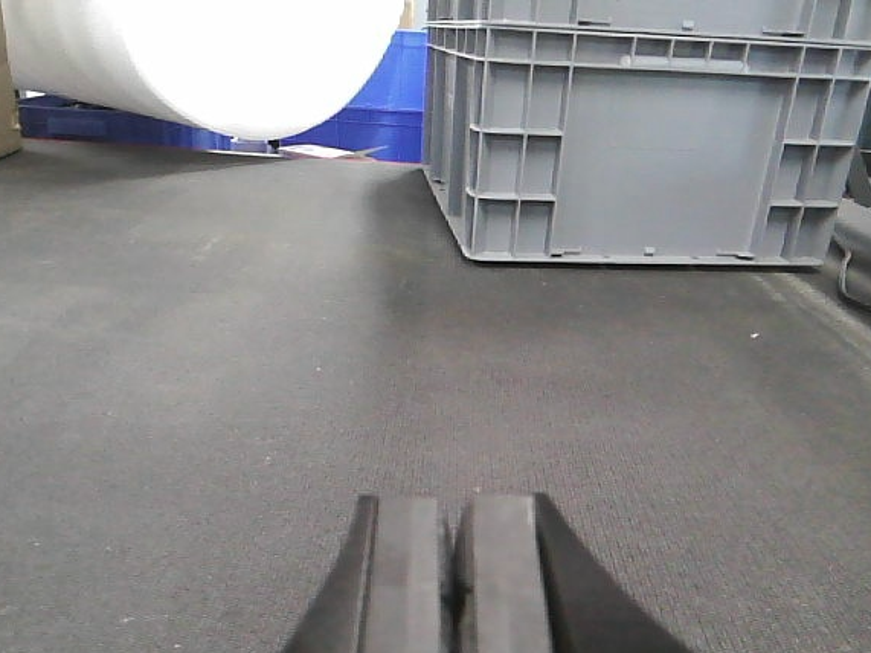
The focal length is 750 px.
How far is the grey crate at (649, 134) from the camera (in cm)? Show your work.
Actual size ~ 22.3 cm
Edges: (645, 262), (653, 35)
Size in the image = sqrt((653 - 645)**2 + (262 - 35)**2) = 227 px
Depth = focal length * actual size / size in the image = 750 * 22.3 / 227 = 73.7 cm
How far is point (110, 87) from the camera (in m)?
1.13
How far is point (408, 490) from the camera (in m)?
0.41
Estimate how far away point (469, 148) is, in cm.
78.4
